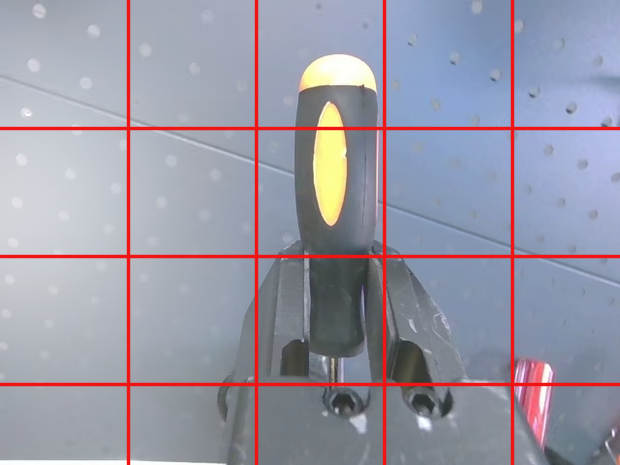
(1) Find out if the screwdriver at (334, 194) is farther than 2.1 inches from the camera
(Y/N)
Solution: Y
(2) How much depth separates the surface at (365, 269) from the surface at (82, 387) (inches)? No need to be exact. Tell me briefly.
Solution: Looks like 5 inches.
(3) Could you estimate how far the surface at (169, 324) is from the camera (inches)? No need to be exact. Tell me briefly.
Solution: Approximately 9 inches.
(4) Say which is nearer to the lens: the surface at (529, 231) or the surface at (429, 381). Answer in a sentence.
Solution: It's the surface at (429, 381).
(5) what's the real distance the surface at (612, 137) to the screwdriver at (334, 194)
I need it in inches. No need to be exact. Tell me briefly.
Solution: ~8 inches
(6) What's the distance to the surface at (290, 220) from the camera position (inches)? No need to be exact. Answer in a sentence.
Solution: The surface at (290, 220) sits about 9 inches away.
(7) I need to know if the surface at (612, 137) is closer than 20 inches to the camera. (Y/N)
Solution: Y
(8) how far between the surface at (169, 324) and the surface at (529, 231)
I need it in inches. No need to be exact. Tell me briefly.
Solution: About 9 inches, straight-line.
